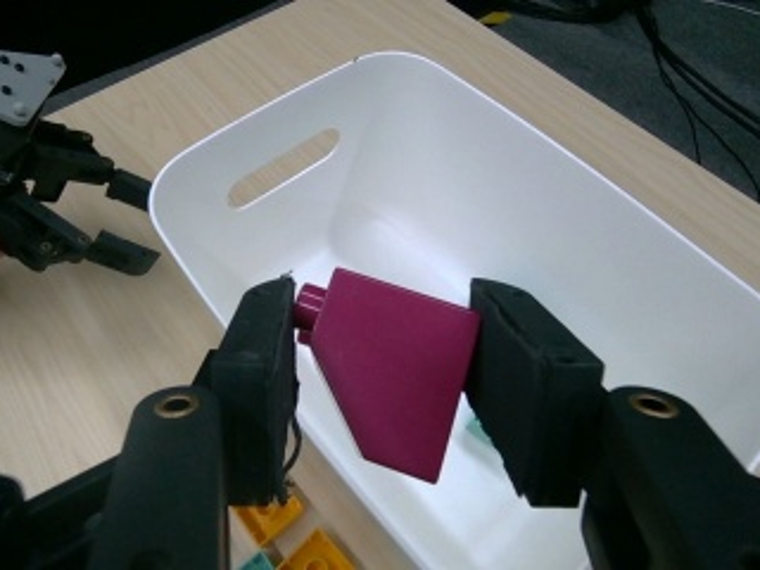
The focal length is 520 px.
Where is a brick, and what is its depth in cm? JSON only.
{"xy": [393, 366], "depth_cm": 9.1}
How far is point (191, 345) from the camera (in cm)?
36.4
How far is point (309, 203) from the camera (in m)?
0.355
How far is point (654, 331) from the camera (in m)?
0.268
